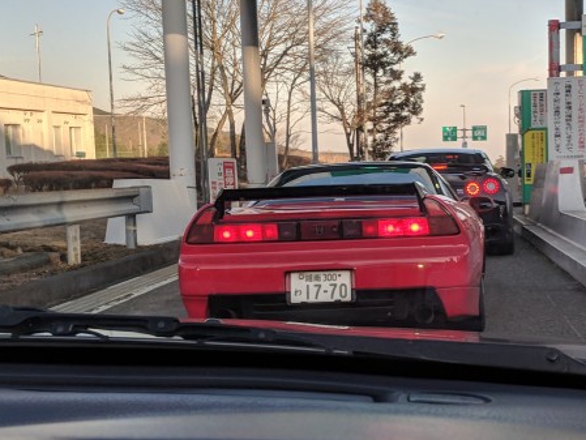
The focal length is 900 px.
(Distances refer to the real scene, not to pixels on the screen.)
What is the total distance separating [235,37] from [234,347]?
118 feet

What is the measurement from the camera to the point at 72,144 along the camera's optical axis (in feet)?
227

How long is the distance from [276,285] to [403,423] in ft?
13.9

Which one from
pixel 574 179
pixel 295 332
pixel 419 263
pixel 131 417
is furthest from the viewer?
pixel 574 179

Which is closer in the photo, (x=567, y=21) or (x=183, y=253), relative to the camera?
(x=183, y=253)

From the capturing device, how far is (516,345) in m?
2.15

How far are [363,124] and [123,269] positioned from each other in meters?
44.8

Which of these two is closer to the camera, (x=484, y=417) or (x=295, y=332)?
(x=484, y=417)

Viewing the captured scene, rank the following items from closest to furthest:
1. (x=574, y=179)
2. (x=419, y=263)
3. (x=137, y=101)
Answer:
(x=419, y=263) → (x=574, y=179) → (x=137, y=101)

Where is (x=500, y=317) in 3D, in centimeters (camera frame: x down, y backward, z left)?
(81, -733, -172)

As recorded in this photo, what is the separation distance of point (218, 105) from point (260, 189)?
33313mm

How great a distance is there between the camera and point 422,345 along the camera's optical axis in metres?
2.06

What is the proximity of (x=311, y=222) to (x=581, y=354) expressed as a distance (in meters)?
3.52

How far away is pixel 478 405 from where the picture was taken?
1.43 m

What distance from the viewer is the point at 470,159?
45.8 feet

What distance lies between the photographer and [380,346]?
201 cm

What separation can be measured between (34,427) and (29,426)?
2.4 inches

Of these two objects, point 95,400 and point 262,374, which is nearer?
point 95,400

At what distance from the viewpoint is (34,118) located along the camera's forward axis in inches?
2422

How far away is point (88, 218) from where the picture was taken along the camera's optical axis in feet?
36.0

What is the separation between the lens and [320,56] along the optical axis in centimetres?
4370

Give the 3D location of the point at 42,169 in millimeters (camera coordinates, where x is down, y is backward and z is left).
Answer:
(-1988, -37215, 9893)

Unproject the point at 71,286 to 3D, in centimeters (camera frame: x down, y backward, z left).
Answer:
(71, -977, 232)
